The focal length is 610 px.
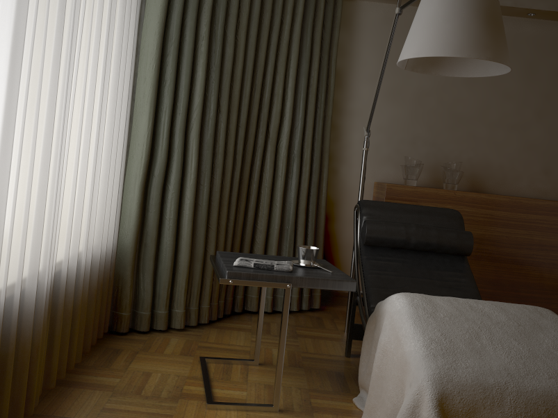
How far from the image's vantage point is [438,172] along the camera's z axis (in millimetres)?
4375

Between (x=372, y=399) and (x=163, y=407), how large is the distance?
0.77 m

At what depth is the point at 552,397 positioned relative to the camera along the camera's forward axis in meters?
1.89

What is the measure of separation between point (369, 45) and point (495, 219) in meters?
1.47

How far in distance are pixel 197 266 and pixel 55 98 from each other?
1.65m

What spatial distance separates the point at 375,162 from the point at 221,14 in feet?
5.37

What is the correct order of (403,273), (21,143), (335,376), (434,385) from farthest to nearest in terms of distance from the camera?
(403,273), (335,376), (434,385), (21,143)

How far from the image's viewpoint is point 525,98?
14.3ft

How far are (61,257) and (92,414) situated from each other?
56 cm

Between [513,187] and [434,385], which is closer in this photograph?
[434,385]

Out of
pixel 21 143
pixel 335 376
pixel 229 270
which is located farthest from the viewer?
pixel 335 376

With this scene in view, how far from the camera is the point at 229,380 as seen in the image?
2.70 m

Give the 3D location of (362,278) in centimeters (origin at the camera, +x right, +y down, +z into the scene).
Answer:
(41, 35, 311)

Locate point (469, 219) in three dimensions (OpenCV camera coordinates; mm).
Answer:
(1211, 61, 3959)

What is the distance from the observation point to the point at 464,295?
9.93ft

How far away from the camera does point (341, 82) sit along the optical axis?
4.31 metres

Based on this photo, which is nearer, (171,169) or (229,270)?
(229,270)

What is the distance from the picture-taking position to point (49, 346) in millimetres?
2264

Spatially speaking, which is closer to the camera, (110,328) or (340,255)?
(110,328)

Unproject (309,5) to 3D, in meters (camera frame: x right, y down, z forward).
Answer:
(0.20, -1.31, 3.85)

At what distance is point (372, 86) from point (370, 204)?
1.26 meters

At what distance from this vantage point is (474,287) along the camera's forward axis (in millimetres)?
3082

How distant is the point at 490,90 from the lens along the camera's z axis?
4.34 meters
